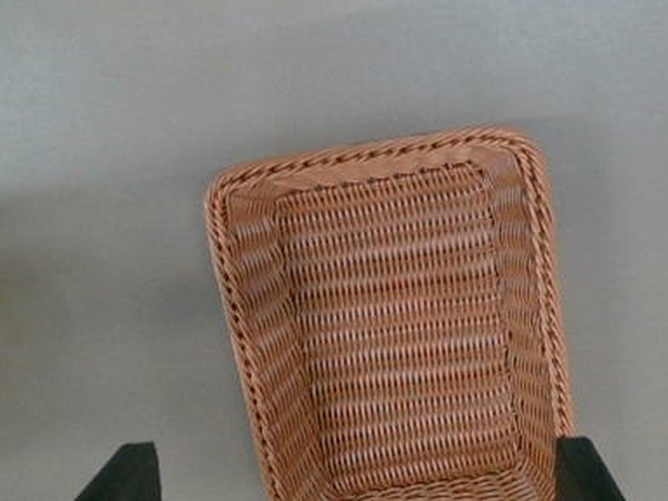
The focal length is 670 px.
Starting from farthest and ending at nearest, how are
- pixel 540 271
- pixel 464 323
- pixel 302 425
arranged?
pixel 302 425 > pixel 464 323 > pixel 540 271

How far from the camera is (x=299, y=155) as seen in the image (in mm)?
478

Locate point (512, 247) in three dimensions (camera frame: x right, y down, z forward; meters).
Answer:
(0.136, -0.003, 0.501)

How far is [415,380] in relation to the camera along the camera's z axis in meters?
0.571

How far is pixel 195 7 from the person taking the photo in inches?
20.20

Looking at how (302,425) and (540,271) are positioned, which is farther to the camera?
(302,425)

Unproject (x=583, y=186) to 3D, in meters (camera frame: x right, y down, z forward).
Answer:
(0.194, -0.050, 0.504)

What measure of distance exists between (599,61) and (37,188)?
46.0 cm

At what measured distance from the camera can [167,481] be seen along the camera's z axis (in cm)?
63.2

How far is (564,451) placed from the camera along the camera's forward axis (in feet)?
0.457

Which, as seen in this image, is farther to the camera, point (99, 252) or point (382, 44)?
point (99, 252)

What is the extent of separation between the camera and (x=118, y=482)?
0.137 m

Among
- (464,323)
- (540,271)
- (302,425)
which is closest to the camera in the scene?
(540,271)

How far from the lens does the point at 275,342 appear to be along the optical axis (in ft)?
1.823

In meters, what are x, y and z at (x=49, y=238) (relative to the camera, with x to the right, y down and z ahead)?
(-0.236, -0.011, 0.586)

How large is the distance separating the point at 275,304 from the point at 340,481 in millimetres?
178

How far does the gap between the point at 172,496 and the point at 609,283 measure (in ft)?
1.405

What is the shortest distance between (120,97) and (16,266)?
0.176 metres

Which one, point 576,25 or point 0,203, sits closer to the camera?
point 576,25

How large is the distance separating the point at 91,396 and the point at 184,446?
93 millimetres

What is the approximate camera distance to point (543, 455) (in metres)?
0.550

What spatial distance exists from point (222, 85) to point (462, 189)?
0.667 feet

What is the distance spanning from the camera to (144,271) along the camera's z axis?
581 millimetres
